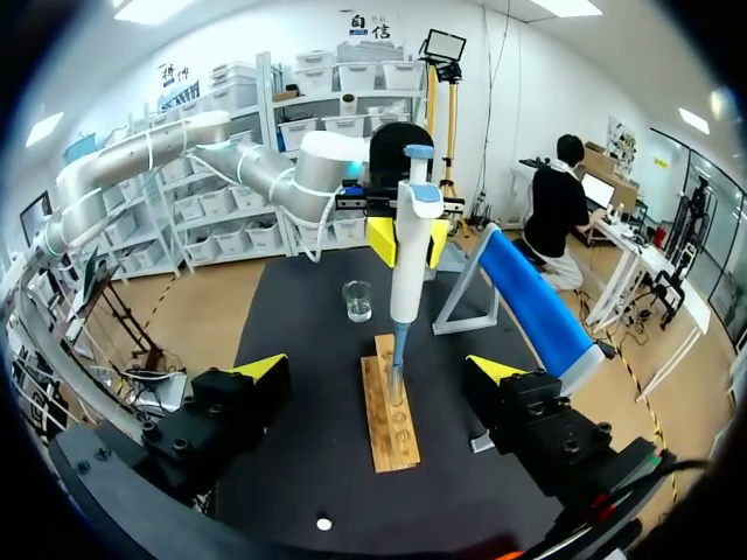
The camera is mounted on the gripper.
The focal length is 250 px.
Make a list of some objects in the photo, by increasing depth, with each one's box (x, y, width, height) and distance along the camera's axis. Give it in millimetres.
- white storage bin: [210, 79, 48, 32], 1205 mm
- white storage bin: [382, 62, 42, 28], 1333 mm
- white storage bin: [337, 63, 42, 30], 1343 mm
- white storage bin: [295, 66, 39, 30], 1355 mm
- white storage bin: [322, 116, 44, 22], 1472 mm
- white storage bin: [278, 118, 39, 34], 1517 mm
- white storage bin: [369, 113, 41, 20], 1519 mm
- white storage bin: [200, 187, 36, 30], 1716 mm
- white storage bin: [174, 195, 30, 27], 1725 mm
- white storage bin: [230, 187, 35, 23], 1730 mm
- white metal shelf: [176, 205, 99, 26], 1772 mm
- white storage bin: [184, 229, 37, 35], 1830 mm
- white storage bin: [214, 223, 37, 31], 1957 mm
- white storage bin: [246, 222, 36, 29], 1996 mm
- white storage bin: [333, 217, 32, 25], 2076 mm

